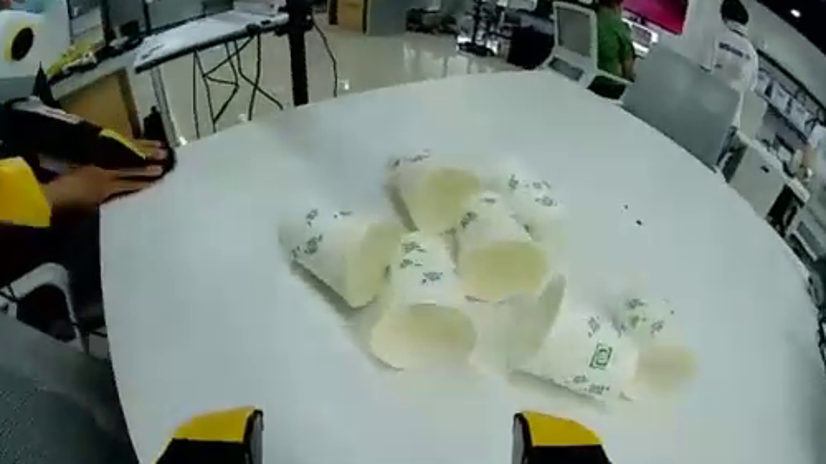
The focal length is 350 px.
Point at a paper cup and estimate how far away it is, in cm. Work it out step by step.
Pixel: (347, 248)
Edges: (322, 280), (350, 211)
Span in pixels = √((350 - 322)² + (280 - 211)²) = 74 px
Actual span ≈ 5.7 cm
Distance from the camera = focal length · actual span / span in pixels = 350 · 5.7 / 74 = 27.0 cm
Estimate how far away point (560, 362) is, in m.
0.203
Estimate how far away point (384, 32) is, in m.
4.165
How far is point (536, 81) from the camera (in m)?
0.820
